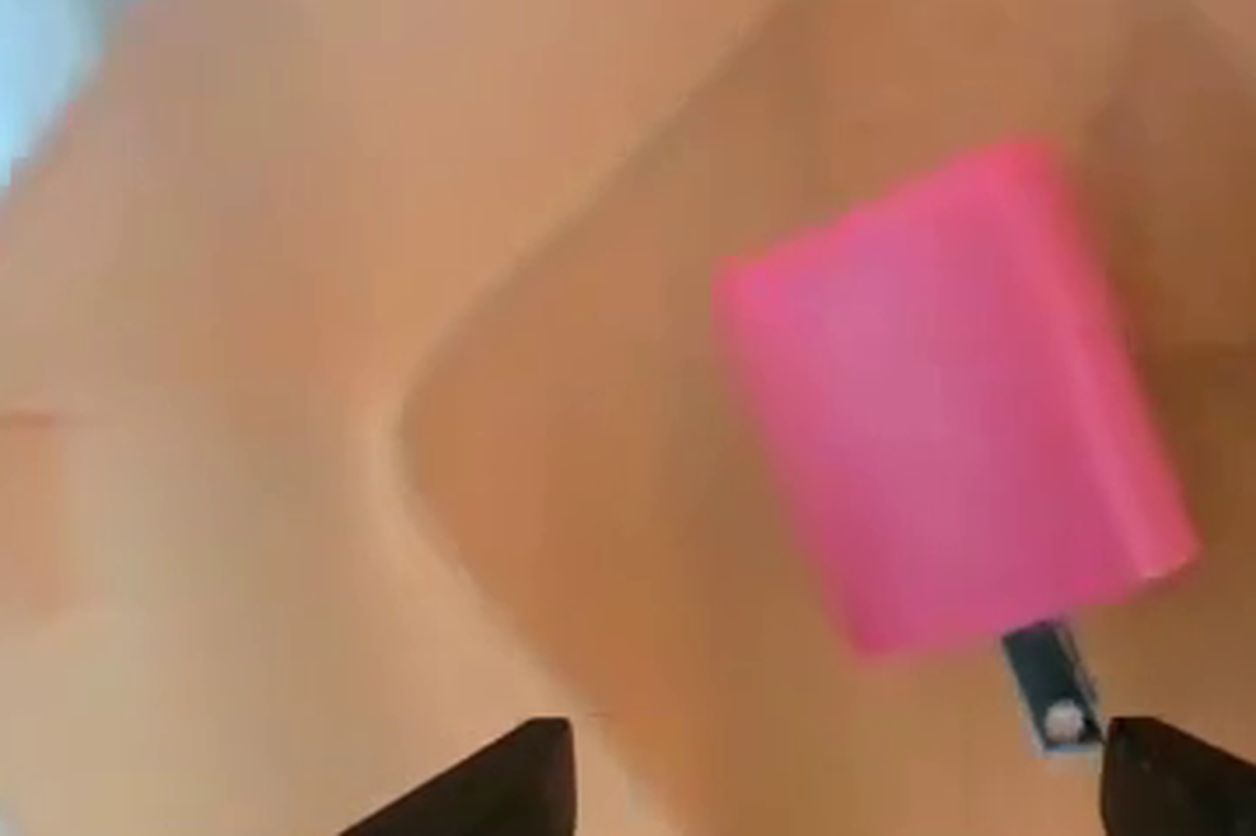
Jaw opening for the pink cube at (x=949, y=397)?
about 3.2 centimetres
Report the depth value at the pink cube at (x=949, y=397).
about 9.9 centimetres
